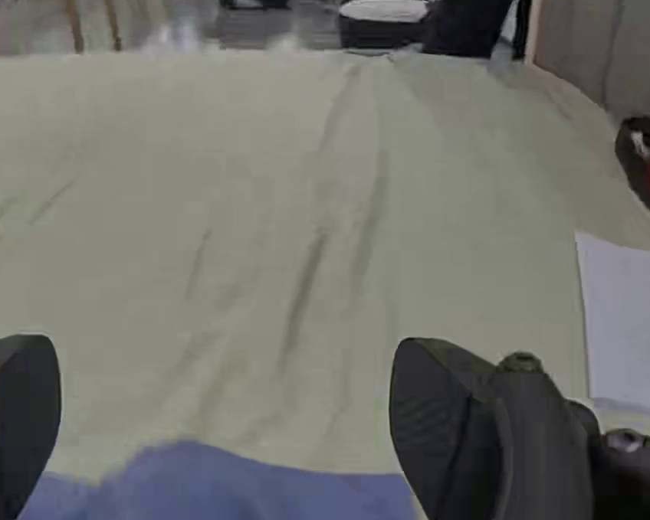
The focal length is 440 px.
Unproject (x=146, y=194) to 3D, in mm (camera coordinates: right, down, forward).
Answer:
(-205, -71, 466)

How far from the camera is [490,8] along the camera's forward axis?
105.4 centimetres

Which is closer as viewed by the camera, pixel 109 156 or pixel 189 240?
pixel 189 240

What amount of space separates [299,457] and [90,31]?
382.7 centimetres

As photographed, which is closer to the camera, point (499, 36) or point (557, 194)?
point (557, 194)

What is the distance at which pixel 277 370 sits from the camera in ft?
1.065

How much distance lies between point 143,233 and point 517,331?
14.44 inches

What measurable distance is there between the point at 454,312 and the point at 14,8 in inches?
248.11

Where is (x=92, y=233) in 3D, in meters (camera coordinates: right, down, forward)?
(-0.240, -0.020, 0.408)

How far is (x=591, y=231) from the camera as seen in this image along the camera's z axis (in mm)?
466

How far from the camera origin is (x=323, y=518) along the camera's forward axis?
24.6 centimetres

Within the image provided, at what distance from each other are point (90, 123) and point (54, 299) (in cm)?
39.2

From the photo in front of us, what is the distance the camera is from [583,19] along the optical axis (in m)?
0.721

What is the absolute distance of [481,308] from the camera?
38.4 cm

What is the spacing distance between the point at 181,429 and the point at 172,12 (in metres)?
4.021

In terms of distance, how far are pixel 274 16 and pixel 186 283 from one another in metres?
3.451

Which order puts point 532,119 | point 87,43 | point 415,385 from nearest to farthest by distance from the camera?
1. point 415,385
2. point 532,119
3. point 87,43

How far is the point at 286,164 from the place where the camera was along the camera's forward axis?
540 millimetres

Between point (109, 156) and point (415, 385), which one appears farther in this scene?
point (109, 156)

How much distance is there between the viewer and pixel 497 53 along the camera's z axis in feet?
3.750

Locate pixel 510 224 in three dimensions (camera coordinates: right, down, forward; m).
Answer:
(0.212, -0.030, 0.475)

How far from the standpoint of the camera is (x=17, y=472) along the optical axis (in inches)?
2.94

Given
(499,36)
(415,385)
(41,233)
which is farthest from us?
(499,36)
